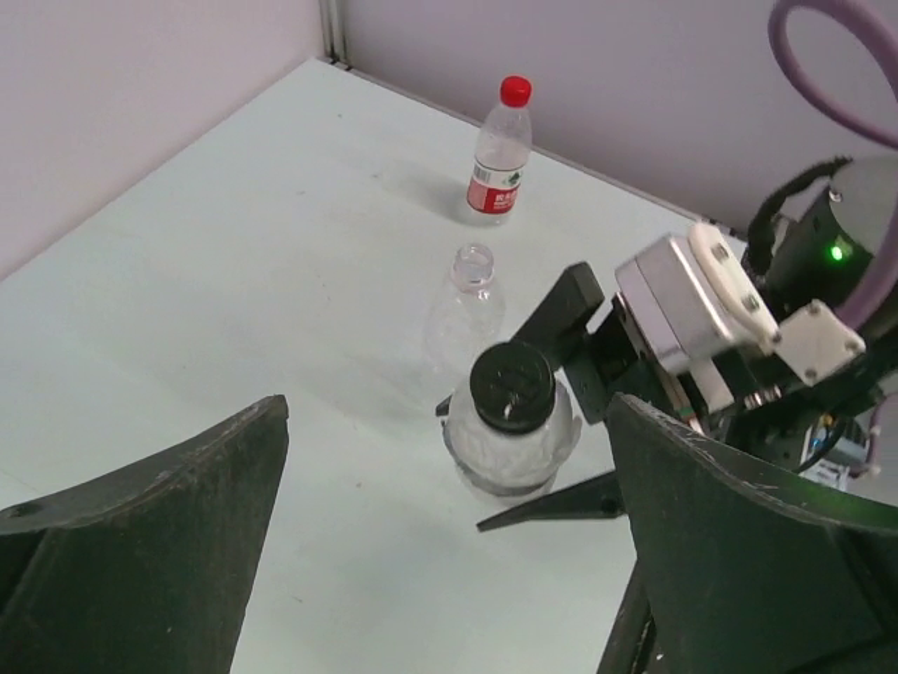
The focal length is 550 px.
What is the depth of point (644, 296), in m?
0.181
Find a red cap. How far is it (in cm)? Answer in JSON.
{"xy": [515, 90], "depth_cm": 56.1}
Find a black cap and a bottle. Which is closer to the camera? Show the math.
Black cap: pixel (512, 379), depth: about 19.4 cm
Bottle: pixel (507, 136), depth: about 59.5 cm
Comparison: 19.4 < 59.5
Closer to the camera: black cap
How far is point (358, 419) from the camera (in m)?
0.534
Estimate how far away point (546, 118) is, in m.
0.809
